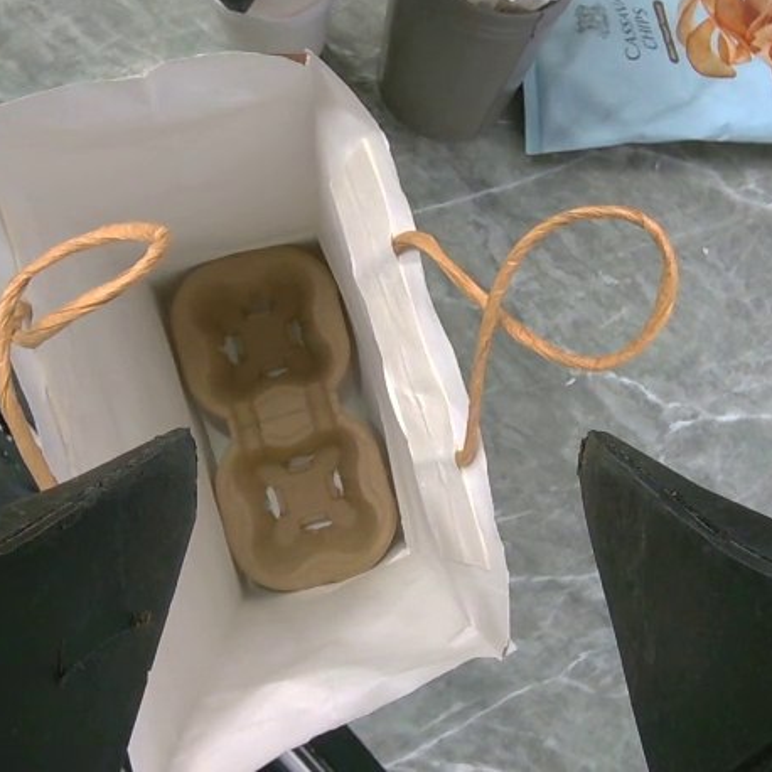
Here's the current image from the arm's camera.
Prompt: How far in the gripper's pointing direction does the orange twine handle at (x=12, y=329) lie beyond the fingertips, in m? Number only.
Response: 0.032

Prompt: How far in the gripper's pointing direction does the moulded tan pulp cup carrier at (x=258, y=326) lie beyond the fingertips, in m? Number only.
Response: 0.226

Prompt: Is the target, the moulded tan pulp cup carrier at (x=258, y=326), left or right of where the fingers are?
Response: left

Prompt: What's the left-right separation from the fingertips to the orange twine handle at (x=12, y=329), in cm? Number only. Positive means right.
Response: -9.7

